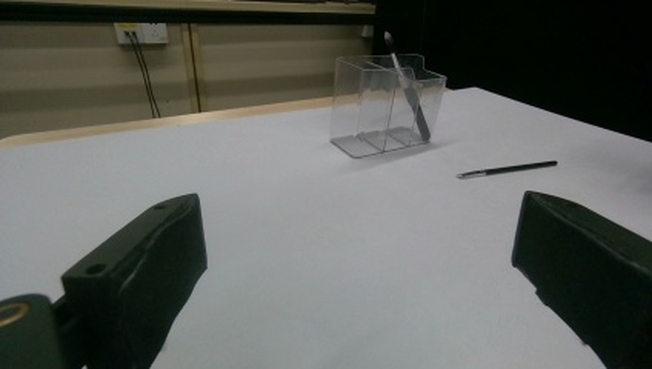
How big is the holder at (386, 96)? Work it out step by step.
Actual size ≈ 13.1 cm
Edge pixels: (332, 106), (439, 106)
Apparent size = 439 - 332 = 107 px
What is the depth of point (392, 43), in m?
0.399
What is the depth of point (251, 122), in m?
0.452
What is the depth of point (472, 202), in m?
0.322
